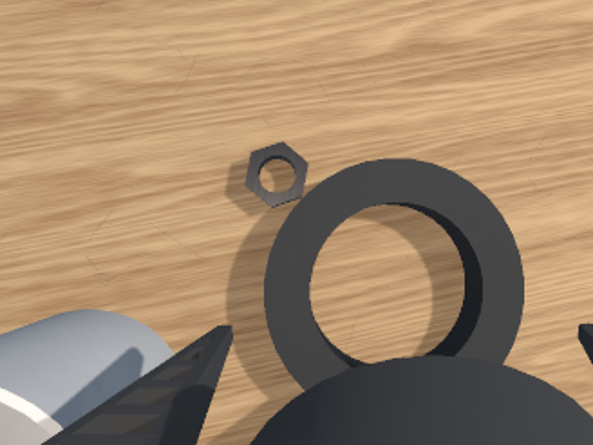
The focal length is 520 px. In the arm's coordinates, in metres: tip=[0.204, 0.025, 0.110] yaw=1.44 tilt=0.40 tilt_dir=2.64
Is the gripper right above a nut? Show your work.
Nut: at (275, 154)
Going straight down, the gripper lands at: (363, 294)
Offset right in the image ≈ -0.041 m
Offset up in the image ≈ 0.064 m
Image right, in the arm's axes = (cos(yaw), sin(yaw)) = (cos(1.44), sin(1.44)) = (0.130, 0.991)
Image up, in the arm's axes = (-sin(yaw), cos(yaw)) = (-0.991, 0.130)
Move = offset right × image right + offset up × image up = -0.041 × (0.130, 0.991) + 0.064 × (-0.991, 0.130) = (-0.069, -0.032) m
New position = tip + move = (0.204, 0.025) + (-0.069, -0.032) = (0.135, -0.007) m
Length of the move = √((-0.069)² + (-0.032)²) = 0.076 m
Lined up (within 0.02 m)? 0.076 ≥ 0.02, so no
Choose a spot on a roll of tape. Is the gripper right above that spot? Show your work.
Roll of tape: at (461, 223)
Going straight down, the gripper lands at: (363, 294)
Offset right in the image ≈ 0.040 m
Offset up in the image ≈ 0.033 m
Image right, in the arm's axes = (cos(yaw), sin(yaw)) = (cos(1.44), sin(1.44)) = (0.130, 0.991)
Image up, in the arm's axes = (-sin(yaw), cos(yaw)) = (-0.991, 0.130)
Move = offset right × image right + offset up × image up = 0.040 × (0.130, 0.991) + 0.033 × (-0.991, 0.130) = (-0.028, 0.044) m
New position = tip + move = (0.204, 0.025) + (-0.028, 0.044) = (0.176, 0.069) m
Length of the move = √((-0.028)² + 0.044²) = 0.052 m
Lined up (within 0.02 m)? 0.052 ≥ 0.02, so no
